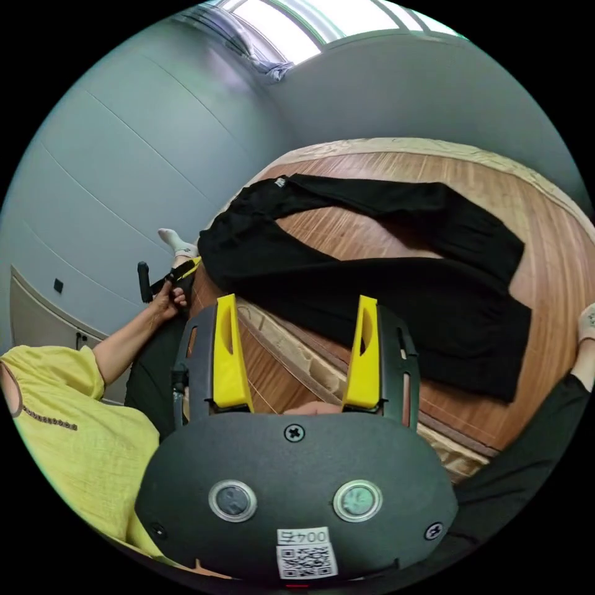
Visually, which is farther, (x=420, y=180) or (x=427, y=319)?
(x=420, y=180)

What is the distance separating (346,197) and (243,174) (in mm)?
1557

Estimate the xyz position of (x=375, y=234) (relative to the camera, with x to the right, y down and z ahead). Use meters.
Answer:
(0.163, -0.145, 0.332)

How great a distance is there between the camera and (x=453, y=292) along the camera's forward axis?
191 mm

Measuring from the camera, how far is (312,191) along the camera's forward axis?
1.502 ft

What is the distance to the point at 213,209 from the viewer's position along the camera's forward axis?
139.8cm

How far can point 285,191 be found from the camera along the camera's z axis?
1.771 ft

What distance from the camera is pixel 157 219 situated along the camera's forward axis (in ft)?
3.624

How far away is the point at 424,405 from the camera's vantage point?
0.171 metres

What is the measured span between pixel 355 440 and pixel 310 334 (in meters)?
0.259

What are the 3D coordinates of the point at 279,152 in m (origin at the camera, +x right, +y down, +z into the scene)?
(-0.218, -1.634, 1.476)

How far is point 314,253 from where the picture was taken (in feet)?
1.218

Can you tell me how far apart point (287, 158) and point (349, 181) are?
2.300 feet

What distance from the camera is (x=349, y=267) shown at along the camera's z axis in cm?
27.0

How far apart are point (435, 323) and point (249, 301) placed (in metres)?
0.379

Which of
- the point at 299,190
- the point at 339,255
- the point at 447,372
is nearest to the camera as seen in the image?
the point at 447,372

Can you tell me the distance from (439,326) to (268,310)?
0.315 meters

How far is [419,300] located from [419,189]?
0.875 ft

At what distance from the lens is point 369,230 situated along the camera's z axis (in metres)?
0.344

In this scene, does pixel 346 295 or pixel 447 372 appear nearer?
pixel 447 372

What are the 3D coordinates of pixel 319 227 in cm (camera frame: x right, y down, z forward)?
(5.2, -19.3, 42.2)

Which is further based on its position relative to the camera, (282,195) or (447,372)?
(282,195)

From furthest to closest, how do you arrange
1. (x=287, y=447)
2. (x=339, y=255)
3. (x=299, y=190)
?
(x=299, y=190), (x=339, y=255), (x=287, y=447)
